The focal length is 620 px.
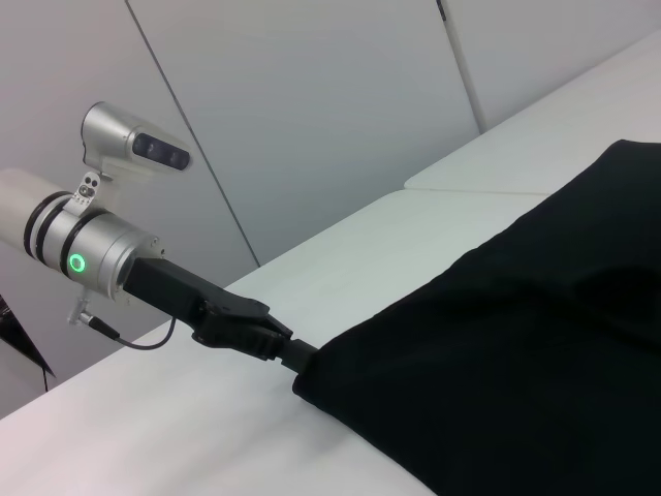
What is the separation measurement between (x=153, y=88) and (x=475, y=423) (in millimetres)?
597

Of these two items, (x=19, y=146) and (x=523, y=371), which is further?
(x=19, y=146)

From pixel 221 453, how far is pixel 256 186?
46.8 cm

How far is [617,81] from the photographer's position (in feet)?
2.932

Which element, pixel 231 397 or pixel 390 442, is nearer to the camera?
pixel 390 442

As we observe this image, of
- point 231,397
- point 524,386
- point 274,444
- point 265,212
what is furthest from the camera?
point 265,212

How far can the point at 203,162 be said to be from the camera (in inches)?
32.21

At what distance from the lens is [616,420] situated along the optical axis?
1.041ft

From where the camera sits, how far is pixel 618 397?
331mm

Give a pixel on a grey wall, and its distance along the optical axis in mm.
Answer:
[309, 124], 863 mm

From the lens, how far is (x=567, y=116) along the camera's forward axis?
840 millimetres

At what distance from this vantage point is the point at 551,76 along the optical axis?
1.000m

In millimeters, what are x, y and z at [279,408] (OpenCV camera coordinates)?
(-43, 118, 467)

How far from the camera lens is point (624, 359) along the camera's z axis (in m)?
0.356

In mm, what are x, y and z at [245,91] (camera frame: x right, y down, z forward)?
(-120, -207, 820)

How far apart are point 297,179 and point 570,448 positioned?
2.030ft

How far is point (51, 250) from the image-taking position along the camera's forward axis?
391mm

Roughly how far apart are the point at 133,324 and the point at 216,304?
0.557m
